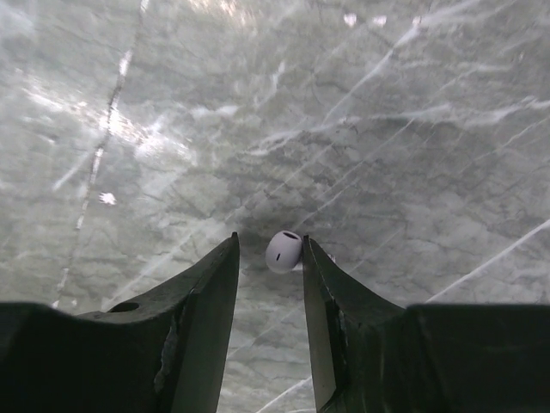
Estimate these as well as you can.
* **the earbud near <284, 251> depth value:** 15cm
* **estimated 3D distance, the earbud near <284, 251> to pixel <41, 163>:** 11cm
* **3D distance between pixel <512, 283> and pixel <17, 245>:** 24cm
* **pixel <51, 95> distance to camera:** 13cm
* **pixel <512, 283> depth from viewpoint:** 16cm
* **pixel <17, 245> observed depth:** 15cm
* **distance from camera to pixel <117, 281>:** 16cm
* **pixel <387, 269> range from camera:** 16cm
